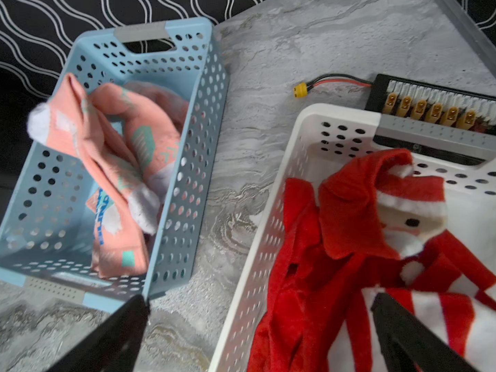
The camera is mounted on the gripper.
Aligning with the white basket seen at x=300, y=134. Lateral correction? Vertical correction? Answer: 0.032 metres to the right and 0.027 metres up.
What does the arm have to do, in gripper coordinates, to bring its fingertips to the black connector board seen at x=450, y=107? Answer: 0.188 metres to the right, 0.042 metres up and 0.178 metres forward.
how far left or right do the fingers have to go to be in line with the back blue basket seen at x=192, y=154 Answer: 0.080 metres to the left.
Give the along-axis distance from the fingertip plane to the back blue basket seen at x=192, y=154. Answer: Approximately 0.176 metres.
